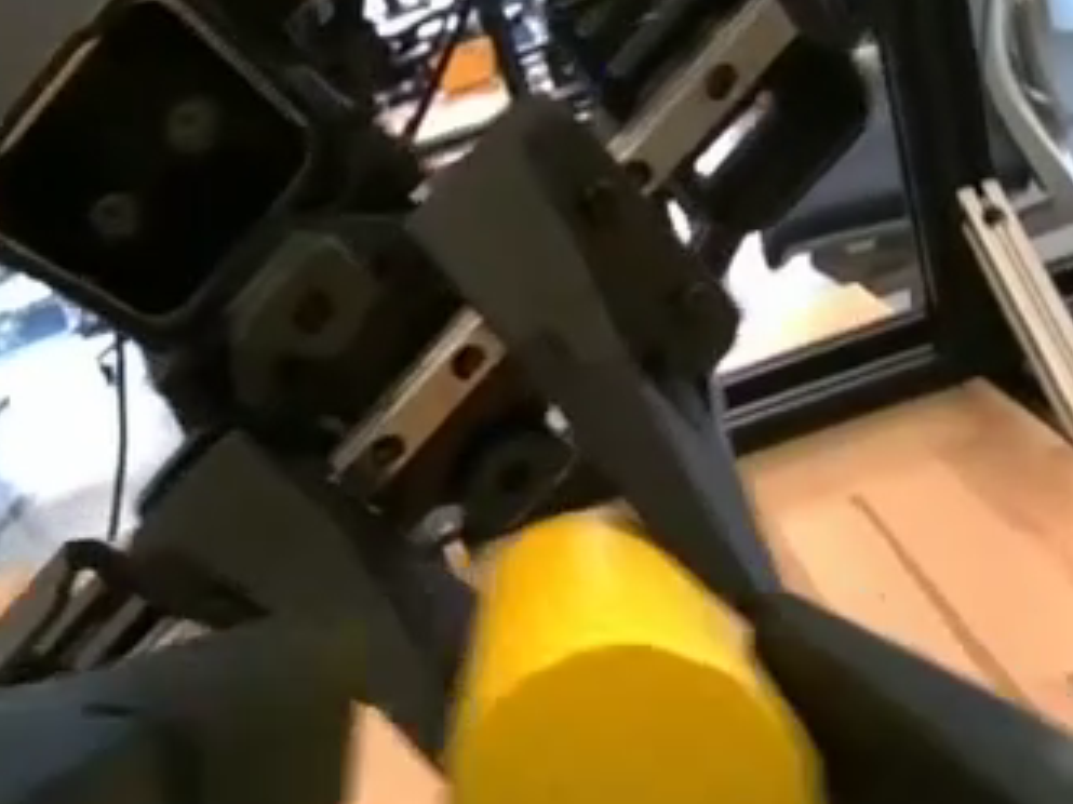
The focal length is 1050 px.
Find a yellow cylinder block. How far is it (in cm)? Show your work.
Pixel: (627, 760)
Edges: (448, 753), (815, 753)
Apparent span = 815 - 448 = 367 px
Actual span ~ 2.7 cm
Depth = focal length * actual span / apparent span = 1050 * 2.7 / 367 = 7.7 cm
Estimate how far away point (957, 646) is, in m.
0.415
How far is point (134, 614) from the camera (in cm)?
17.0
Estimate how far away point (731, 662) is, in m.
0.080
